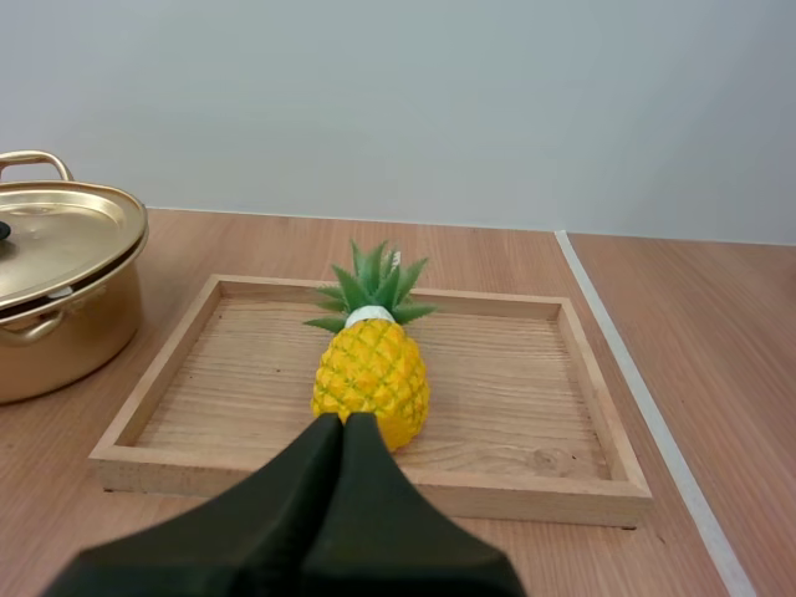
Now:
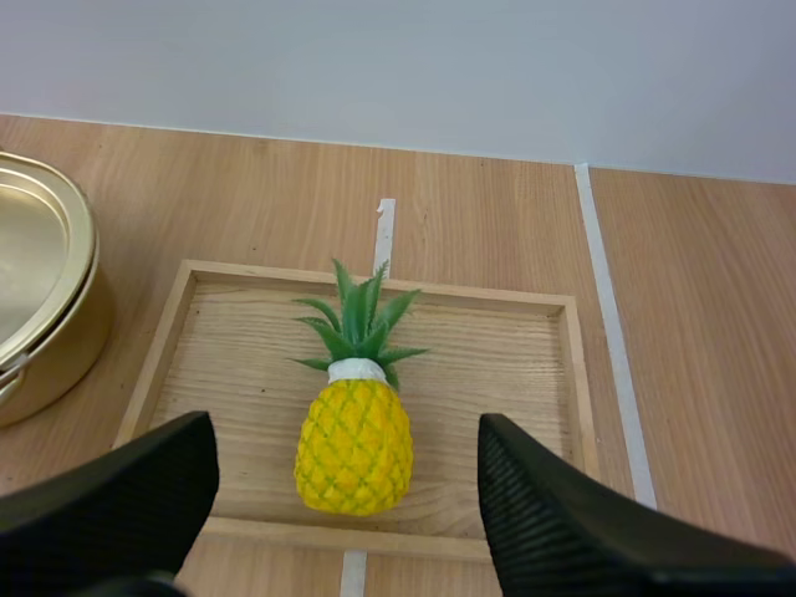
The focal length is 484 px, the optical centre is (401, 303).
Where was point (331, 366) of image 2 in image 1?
[348, 319]
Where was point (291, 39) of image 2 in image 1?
[316, 127]
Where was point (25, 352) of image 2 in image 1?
[71, 287]
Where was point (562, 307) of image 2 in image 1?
[559, 306]
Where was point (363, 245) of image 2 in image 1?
hidden
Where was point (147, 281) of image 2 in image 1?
[174, 302]
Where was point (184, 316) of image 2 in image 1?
[207, 318]
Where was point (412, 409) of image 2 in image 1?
hidden
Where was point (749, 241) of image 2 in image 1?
[720, 277]
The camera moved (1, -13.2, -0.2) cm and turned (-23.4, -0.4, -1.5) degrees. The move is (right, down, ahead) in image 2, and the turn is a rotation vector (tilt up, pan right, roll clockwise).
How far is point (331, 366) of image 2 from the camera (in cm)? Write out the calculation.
Match in image 1: (348, 319)
Lens distortion: small
Without the rotation = (348, 319) rotated by (23.4, 0.4, 1.5) degrees = (350, 111)
Shift in y = 111 − 366 = -255 px
Pixels from centre = 111 − 303 = -192 px
Depth = (focal length × move down − pixels from centre × move ahead) ÷ shift = (484 × (-13.2) − (-192) × (-0.2)) ÷ (-255) = (-6388.8 − 38.4) ÷ (-255) = -6427.2 ÷ (-255) = 25.2 cm
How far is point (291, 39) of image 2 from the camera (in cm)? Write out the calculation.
Match in image 1: (316, 127)
Lens distortion: small
Without the rotation = (316, 127) rotated by (23.4, 0.4, 1.5) degrees = (304, -157)
Shift in y = -157 − 39 = -196 px
Pixels from centre = -157 − 303 = -460 px
Depth = (focal length × move down − pixels from centre × move ahead) ÷ shift = (484 × (-13.2) − (-460) × (-0.2)) ÷ (-196) = (-6388.8 − 92) ÷ (-196) = -6480.8 ÷ (-196) = 33.1 cm
